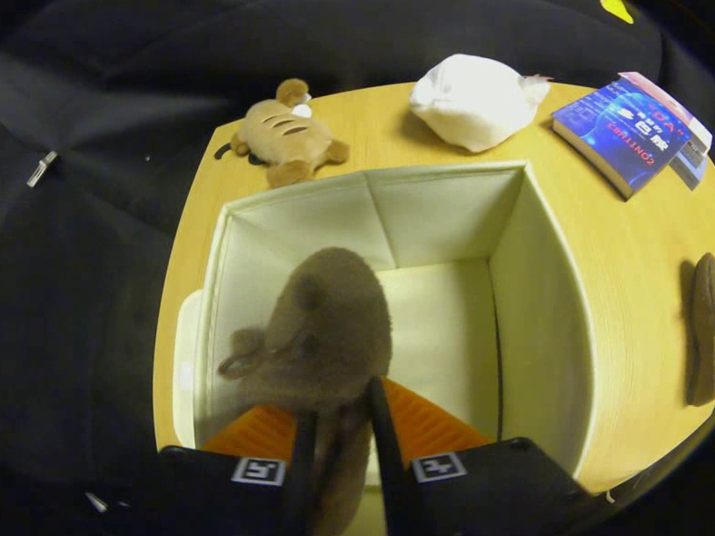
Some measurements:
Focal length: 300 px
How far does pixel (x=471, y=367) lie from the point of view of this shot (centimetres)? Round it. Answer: 25
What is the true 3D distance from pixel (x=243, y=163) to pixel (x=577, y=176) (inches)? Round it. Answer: 20
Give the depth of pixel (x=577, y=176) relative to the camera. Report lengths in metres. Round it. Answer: 0.30
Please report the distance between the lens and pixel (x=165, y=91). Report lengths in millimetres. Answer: 434
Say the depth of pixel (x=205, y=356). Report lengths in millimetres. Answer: 138
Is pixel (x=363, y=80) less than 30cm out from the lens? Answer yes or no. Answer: no
